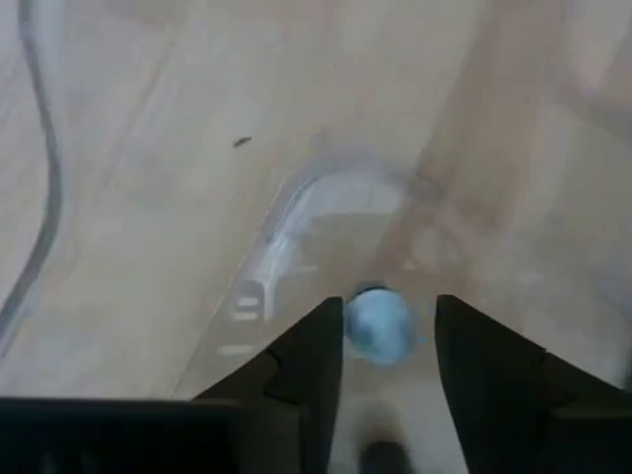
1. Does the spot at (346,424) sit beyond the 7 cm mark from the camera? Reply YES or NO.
YES
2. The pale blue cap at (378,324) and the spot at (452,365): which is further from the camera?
the pale blue cap at (378,324)
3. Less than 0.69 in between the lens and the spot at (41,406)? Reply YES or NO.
NO
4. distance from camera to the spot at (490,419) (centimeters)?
7.2 cm
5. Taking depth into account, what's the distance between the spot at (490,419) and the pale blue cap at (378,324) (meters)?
0.046 m
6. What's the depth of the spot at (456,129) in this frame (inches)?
5.6 in
